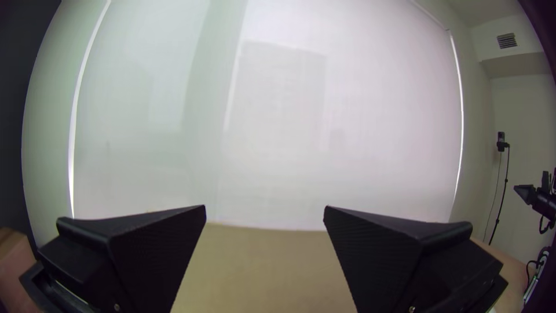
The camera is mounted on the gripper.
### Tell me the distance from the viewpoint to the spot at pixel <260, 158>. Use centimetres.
about 57.9 centimetres

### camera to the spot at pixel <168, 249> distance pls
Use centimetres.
about 6.6 centimetres

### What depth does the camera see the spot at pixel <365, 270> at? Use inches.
about 2.5 inches

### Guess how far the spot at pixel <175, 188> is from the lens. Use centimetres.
about 55.0 centimetres

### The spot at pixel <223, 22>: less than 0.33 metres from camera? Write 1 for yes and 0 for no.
0

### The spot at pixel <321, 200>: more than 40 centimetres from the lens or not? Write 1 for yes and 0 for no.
1

